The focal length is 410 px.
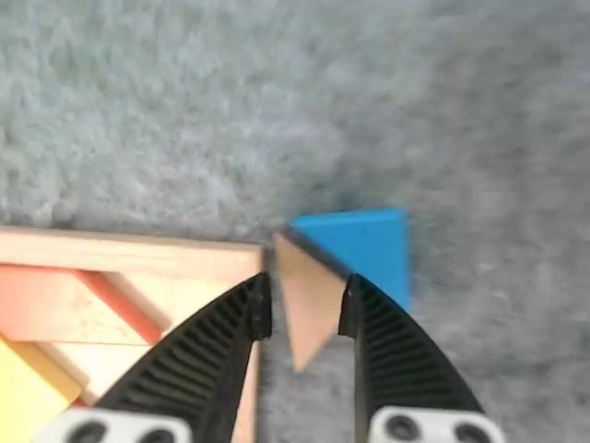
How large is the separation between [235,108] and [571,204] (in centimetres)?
11.3

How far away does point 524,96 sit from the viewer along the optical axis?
0.13 m

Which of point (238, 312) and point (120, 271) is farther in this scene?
point (120, 271)

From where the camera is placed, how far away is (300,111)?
132mm

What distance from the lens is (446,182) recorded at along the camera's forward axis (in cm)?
13.6

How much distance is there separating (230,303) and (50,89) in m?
0.09

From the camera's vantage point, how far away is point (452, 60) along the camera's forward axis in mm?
130

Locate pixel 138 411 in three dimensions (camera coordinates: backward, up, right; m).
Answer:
(-0.076, -0.034, -0.030)

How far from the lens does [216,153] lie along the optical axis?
13.5 centimetres

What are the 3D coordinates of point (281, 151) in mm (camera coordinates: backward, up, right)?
(-134, 23, -7)

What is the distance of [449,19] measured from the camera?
0.13 meters

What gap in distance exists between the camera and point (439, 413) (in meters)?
0.08

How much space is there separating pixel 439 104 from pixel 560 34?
4.2cm

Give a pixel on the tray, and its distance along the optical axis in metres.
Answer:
(138,242), 0.133 metres

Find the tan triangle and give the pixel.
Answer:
(309, 304)

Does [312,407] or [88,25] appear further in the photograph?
[312,407]

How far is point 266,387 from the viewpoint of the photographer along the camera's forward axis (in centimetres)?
14.9

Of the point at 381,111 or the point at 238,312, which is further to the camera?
the point at 381,111

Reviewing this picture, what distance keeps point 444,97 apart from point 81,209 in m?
0.12
